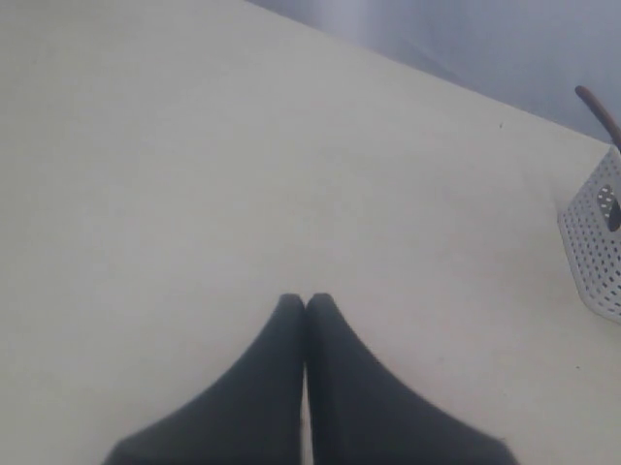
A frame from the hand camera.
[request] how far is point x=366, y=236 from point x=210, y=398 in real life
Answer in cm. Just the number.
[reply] 30.5
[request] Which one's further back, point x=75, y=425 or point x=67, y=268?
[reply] point x=67, y=268
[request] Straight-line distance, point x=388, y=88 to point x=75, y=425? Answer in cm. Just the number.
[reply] 49.0
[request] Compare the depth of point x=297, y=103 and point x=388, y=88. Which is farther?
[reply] point x=388, y=88
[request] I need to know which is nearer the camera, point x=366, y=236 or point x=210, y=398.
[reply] point x=210, y=398
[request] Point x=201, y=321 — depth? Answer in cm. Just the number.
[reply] 27.4
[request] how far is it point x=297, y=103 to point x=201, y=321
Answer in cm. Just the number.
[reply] 28.4
